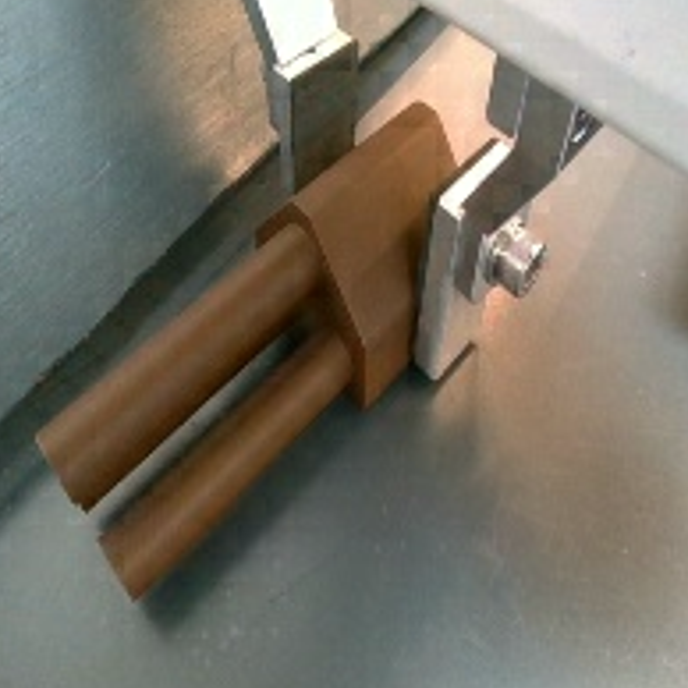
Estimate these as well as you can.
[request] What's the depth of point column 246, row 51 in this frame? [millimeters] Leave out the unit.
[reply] 176
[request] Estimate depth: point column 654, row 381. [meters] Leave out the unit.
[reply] 0.14
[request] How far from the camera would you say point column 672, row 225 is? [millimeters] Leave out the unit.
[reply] 166
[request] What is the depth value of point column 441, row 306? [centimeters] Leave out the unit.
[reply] 12
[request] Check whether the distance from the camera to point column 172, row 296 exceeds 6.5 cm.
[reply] yep
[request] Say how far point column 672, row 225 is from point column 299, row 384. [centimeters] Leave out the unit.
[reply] 12
